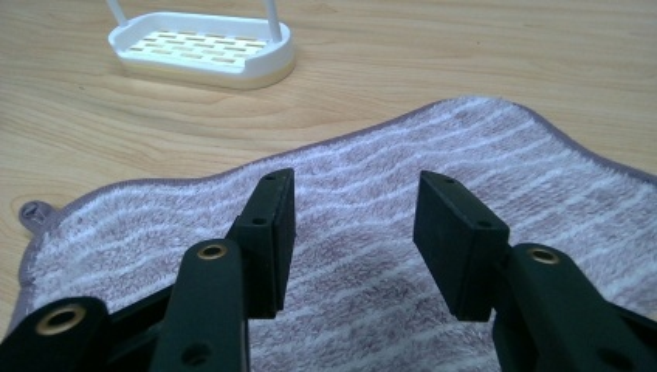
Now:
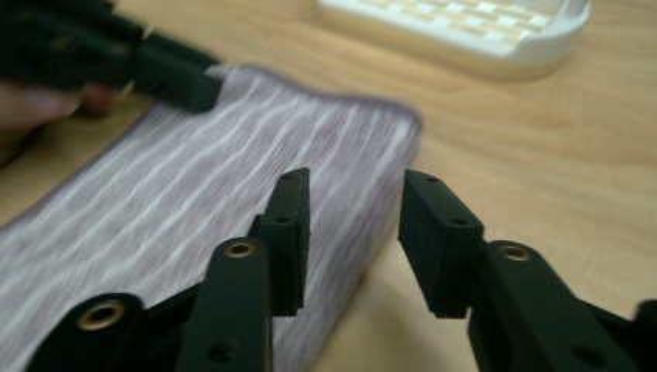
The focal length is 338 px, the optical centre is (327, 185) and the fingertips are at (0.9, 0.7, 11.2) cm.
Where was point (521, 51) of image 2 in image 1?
[247, 67]
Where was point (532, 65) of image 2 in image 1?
[262, 76]
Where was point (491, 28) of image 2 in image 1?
[239, 57]
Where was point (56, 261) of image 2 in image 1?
out of view
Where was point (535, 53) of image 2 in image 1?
[258, 67]
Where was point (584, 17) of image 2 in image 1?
[284, 41]
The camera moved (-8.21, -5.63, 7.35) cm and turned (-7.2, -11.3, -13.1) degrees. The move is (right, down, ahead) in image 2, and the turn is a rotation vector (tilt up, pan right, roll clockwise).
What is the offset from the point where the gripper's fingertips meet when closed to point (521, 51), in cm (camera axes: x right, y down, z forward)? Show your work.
Same point in image 1: (247, 67)
Lens distortion: small
With the camera's turn undone = (247, 67) rotated by (7.2, 11.3, 13.1) degrees = (347, 12)
Parallax in x = 347 - 521 = -174 px
Pixels from centre = 347 - 327 = 20 px
Depth = (focal length · move right - pixels from centre · move ahead) / parallax = (338 · (-8.21) - 20 · 7.35) / (-174) = (-2774.98 - 147) / (-174) = -2921.98 / (-174) = 16.8 cm
Right of the camera = (x - centre x) · depth / focal length = (521 - 327) · 16.8 / 338 = 9.6 cm
Down from the camera = (y - centre y) · depth / focal length = (51 - 185) · 16.8 / 338 = -6.7 cm
From the fingertips = (right, down, depth) - fingertips = (9.6, -6.7, 16.8) - (0.9, 0.7, 11.2) = (8.7, -7.4, 5.6) cm
Between the fingers? no
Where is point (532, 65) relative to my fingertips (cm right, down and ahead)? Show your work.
Same point in image 1: (262, 76)
Lens distortion: small
With the camera's turn undone = (262, 76) rotated by (7.2, 11.3, 13.1) degrees = (360, 24)
Parallax in x = 360 - 532 = -172 px
Pixels from centre = 360 - 327 = 33 px
Depth = (focal length · move right - pixels from centre · move ahead) / parallax = (338 · (-8.21) - 33 · 7.35) / (-172) = (-2774.98 - 242.55) / (-172) = -3017.53 / (-172) = 17.5 cm
Right of the camera = (x - centre x) · depth / focal length = (532 - 327) · 17.5 / 338 = 10.6 cm
Down from the camera = (y - centre y) · depth / focal length = (65 - 185) · 17.5 / 338 = -6.2 cm
From the fingertips = (right, down, depth) - fingertips = (10.6, -6.2, 17.5) - (0.9, 0.7, 11.2) = (9.7, -6.9, 6.3) cm
Between the fingers? no
